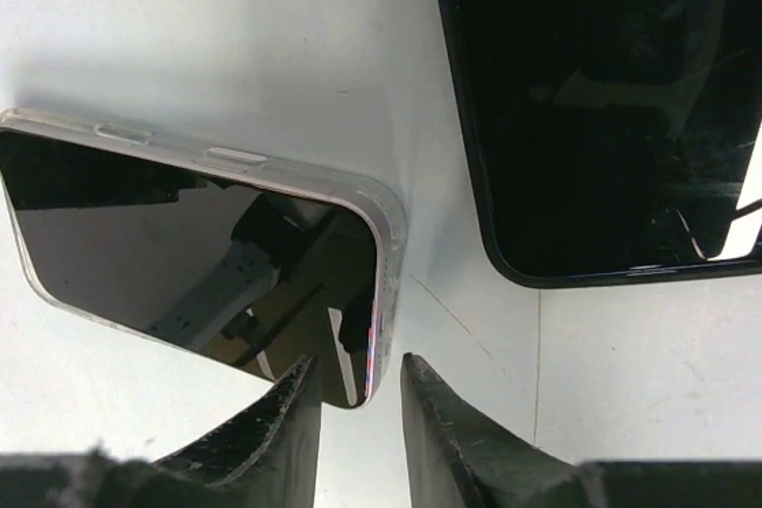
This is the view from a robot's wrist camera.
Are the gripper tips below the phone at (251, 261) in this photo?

Yes.

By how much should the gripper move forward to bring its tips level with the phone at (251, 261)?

Estimated 1.3 inches.

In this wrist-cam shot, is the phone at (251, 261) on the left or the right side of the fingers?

That's left.

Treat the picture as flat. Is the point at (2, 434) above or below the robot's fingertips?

The point at (2, 434) appears below the robot's fingertips in the picture.

